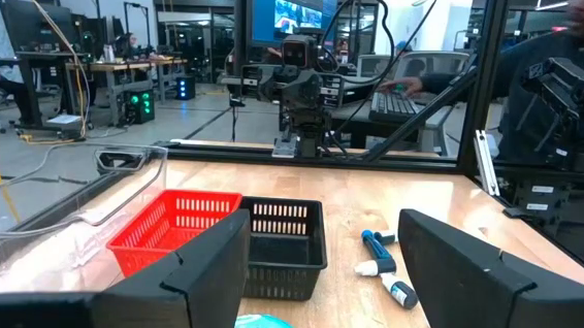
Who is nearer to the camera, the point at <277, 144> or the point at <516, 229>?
the point at <516, 229>

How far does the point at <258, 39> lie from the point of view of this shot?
1.136 m

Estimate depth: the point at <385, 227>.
0.508 m

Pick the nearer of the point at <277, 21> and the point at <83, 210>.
the point at <83, 210>

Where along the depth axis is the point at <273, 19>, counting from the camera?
1.185 m

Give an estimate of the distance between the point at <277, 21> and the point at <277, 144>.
0.587 m

